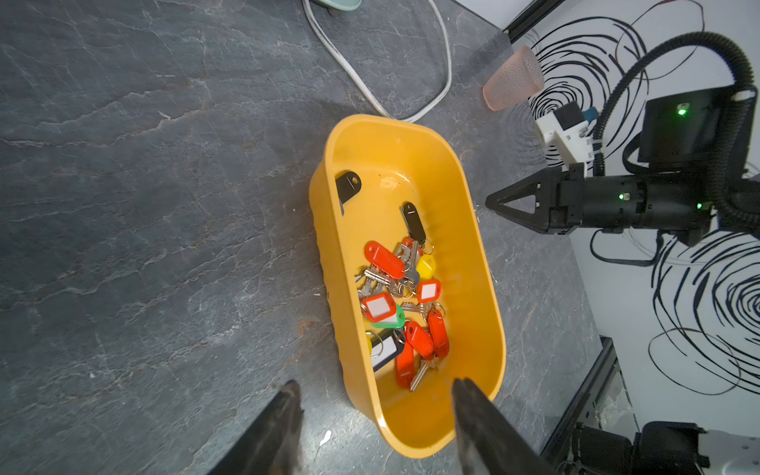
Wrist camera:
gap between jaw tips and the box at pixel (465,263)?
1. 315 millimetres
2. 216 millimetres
2.
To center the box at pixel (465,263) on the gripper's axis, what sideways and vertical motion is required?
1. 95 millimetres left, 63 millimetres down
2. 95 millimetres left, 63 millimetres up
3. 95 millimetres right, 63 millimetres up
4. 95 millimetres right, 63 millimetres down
4.
